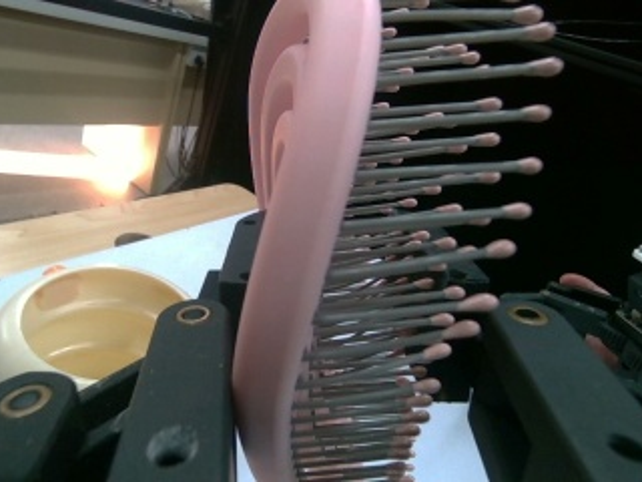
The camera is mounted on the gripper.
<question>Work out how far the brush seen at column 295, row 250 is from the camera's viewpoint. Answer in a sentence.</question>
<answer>Seen from the camera, the brush seen at column 295, row 250 lies at a depth of 5.8 cm.</answer>
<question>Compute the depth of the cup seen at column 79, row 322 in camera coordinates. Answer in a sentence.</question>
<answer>Measured from the camera, the cup seen at column 79, row 322 is 23.5 cm away.</answer>
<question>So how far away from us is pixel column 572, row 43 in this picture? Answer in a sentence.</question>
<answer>The estimated depth of pixel column 572, row 43 from the camera is 103.6 cm.</answer>
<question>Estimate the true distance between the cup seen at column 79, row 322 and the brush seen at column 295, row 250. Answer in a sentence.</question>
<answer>The 3D distance between the cup seen at column 79, row 322 and the brush seen at column 295, row 250 comes to 22.6 cm.</answer>
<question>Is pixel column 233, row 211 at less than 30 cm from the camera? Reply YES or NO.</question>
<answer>NO</answer>
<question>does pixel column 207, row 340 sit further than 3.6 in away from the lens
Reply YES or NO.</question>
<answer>NO</answer>
